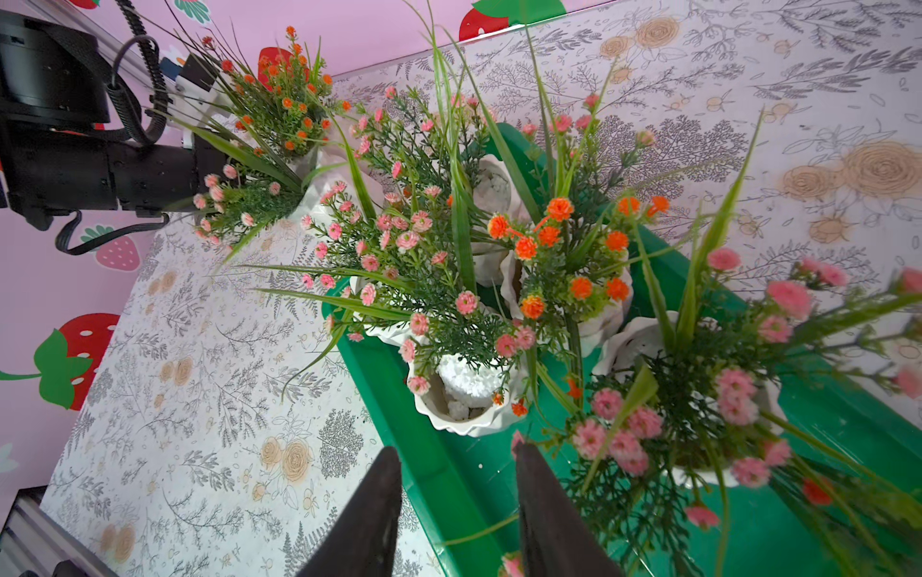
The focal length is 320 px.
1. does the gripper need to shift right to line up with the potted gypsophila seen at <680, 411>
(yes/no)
yes
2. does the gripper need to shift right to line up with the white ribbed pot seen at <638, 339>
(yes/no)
yes
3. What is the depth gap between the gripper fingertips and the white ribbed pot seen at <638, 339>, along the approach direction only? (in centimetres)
That'd be 9.9 cm.
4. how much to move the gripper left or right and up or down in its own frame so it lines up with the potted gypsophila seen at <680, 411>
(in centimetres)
It's 9.7 cm to the right and 2.2 cm down.
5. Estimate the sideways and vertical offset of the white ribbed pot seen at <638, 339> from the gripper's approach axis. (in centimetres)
Aligning the claw with the white ribbed pot seen at <638, 339> in the end effector's frame takes 11.0 cm to the right and 2.8 cm down.
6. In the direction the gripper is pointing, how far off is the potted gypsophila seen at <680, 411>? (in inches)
I'd say 1.6 in.
